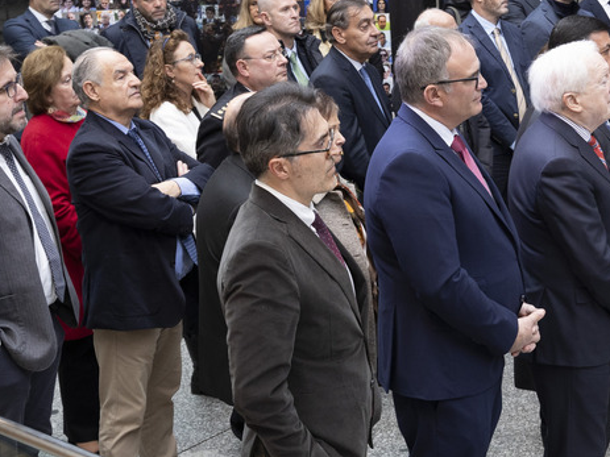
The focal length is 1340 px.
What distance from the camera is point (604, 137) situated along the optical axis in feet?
14.1

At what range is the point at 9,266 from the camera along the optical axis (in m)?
3.92

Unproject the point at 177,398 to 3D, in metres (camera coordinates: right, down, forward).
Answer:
(-0.57, 0.76, 6.07)

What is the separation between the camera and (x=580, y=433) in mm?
3902

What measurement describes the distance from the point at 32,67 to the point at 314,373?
1.89 meters

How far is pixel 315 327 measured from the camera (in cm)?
317

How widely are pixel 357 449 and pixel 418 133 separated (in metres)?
0.88

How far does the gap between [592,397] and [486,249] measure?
61 centimetres

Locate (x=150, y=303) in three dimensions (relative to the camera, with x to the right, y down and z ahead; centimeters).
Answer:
(-49, 24, 438)

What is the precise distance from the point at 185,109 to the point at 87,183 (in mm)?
1051

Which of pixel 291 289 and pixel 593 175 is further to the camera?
pixel 593 175

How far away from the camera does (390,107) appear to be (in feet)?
19.5

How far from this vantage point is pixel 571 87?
3.87 metres

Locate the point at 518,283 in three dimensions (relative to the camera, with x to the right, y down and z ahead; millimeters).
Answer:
(592, 154, 3691)

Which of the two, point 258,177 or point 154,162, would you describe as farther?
point 154,162

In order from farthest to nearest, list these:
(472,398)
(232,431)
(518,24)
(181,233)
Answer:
(518,24) > (232,431) > (181,233) > (472,398)

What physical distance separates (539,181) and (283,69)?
3.84 feet

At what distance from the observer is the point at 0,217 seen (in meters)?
3.89

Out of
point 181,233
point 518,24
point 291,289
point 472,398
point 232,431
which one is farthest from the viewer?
point 518,24

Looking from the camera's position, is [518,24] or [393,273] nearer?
[393,273]

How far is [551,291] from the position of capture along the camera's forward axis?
3.86 metres

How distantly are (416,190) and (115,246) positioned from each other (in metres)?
1.24

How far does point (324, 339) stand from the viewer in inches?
125
